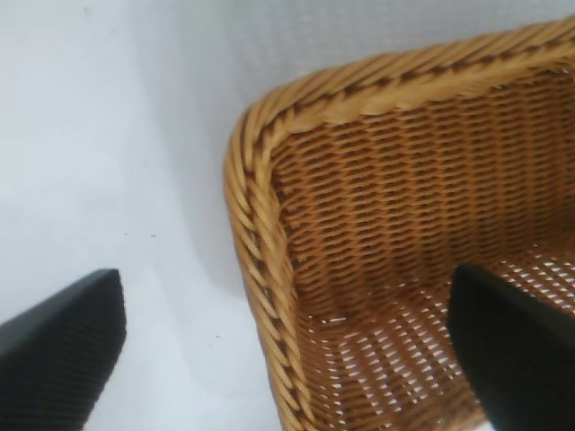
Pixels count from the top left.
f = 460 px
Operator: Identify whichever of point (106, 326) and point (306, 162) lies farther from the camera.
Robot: point (306, 162)
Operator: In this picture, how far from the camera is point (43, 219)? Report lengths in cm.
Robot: The depth is 23.7 centimetres.
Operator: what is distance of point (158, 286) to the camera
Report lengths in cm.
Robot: I'd say 26.6 centimetres.
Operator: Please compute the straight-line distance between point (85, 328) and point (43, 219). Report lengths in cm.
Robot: I get 15.9 centimetres.
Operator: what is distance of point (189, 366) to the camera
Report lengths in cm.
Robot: Looks like 28.5 centimetres.
